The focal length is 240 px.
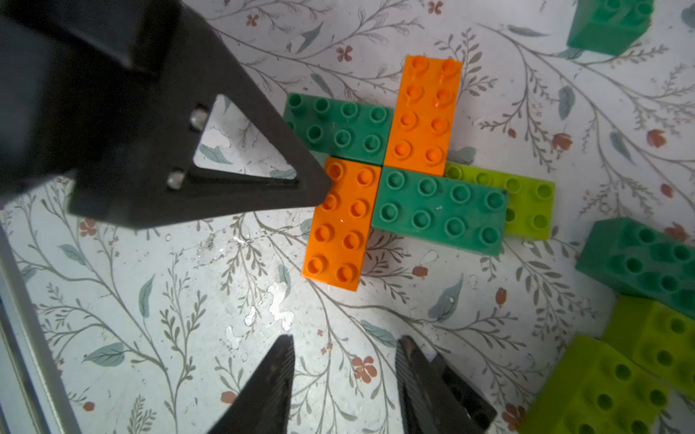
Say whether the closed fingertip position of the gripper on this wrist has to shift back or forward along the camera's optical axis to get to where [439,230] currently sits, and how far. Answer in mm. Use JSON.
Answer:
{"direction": "forward", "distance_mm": 35}

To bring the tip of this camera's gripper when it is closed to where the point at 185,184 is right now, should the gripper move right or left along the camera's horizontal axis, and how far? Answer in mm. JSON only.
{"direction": "left", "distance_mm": 53}

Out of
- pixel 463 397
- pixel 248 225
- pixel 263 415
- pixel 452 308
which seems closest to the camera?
pixel 263 415

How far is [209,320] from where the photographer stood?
0.560 feet

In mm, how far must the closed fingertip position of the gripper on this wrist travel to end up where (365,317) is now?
65

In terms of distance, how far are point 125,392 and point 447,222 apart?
0.241 m

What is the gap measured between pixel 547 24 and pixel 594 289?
0.559 feet

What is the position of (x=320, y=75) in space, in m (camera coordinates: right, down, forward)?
(-0.018, -0.100, 0.189)

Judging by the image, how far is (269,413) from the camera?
0.227 ft

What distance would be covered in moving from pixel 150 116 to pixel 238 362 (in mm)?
156

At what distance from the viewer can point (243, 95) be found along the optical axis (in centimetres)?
8.0

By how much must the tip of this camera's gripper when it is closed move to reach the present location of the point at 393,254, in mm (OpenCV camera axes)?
(32, -24, 67)

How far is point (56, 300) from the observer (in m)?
0.188

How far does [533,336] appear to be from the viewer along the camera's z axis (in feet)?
0.472

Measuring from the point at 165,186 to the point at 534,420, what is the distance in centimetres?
20.1

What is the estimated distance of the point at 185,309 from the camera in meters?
0.174

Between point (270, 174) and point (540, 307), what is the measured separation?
19.4cm

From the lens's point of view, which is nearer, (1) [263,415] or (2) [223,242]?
(1) [263,415]

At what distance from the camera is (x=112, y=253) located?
0.617 ft

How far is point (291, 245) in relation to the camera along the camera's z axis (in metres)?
0.171

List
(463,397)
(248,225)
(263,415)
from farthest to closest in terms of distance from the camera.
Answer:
(248,225) > (463,397) > (263,415)

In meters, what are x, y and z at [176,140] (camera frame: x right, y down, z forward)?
(-0.050, -0.020, 0.072)

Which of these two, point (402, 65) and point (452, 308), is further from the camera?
point (402, 65)

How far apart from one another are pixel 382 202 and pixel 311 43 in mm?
144

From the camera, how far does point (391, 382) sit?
150 mm

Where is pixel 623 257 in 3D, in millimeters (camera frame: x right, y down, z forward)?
(143, 22, 124)

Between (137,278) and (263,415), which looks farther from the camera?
(137,278)
